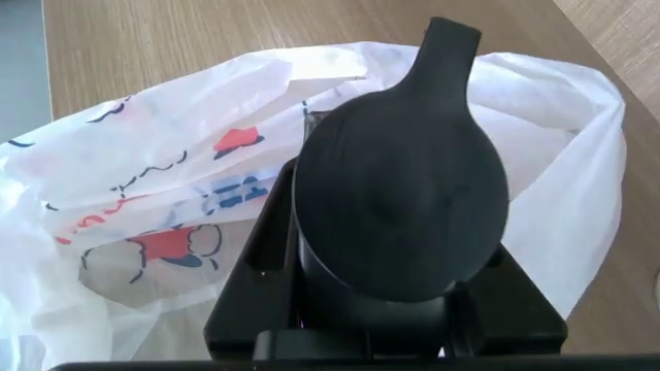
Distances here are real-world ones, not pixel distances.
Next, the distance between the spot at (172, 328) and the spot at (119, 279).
4.3 cm
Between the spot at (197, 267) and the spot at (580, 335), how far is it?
24.0 cm
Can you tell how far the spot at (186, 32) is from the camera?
28.6 cm
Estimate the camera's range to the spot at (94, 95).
25.9 cm
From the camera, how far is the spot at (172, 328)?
20.0 cm
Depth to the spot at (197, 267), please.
21.0 cm
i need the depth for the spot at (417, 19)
29.3 cm
